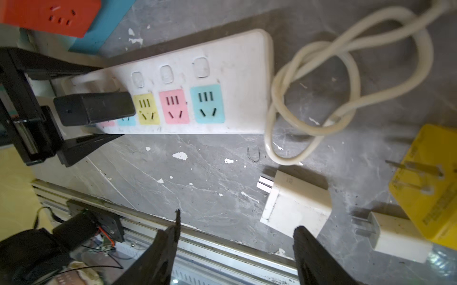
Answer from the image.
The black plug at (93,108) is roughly 3 centimeters across.
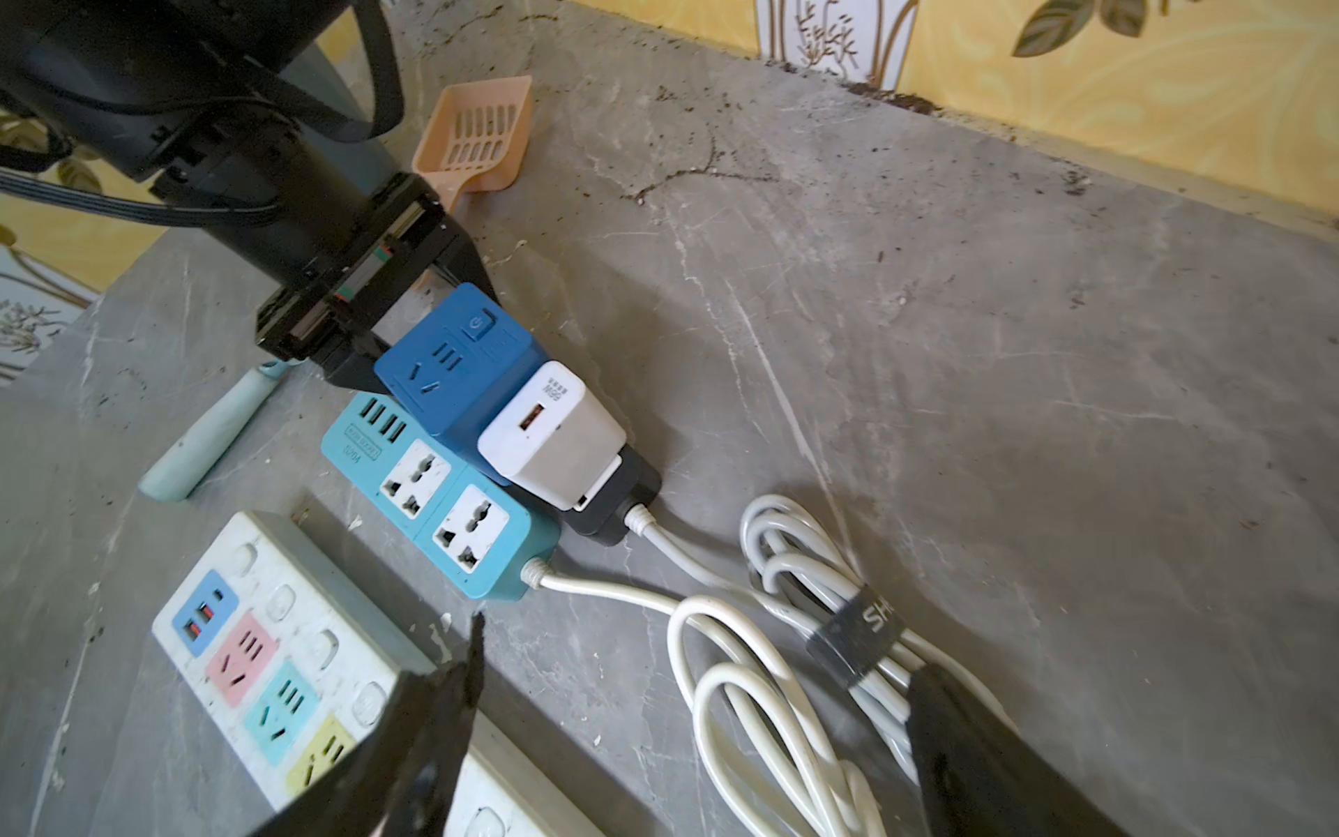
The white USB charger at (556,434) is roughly 6 centimeters across.
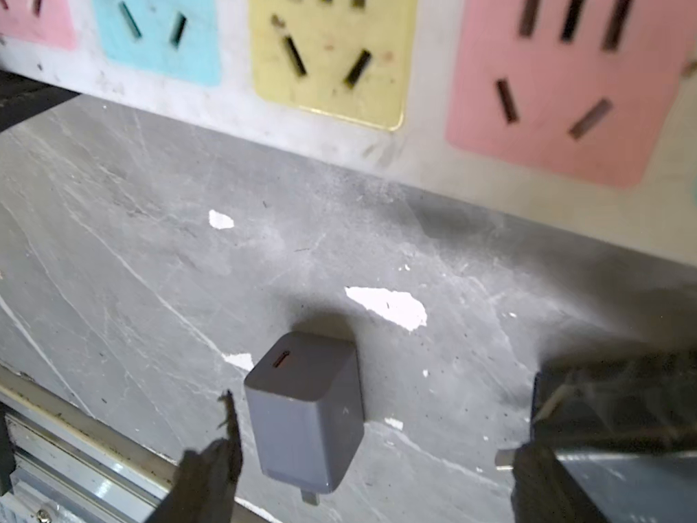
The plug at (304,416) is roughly 4 centimeters across.
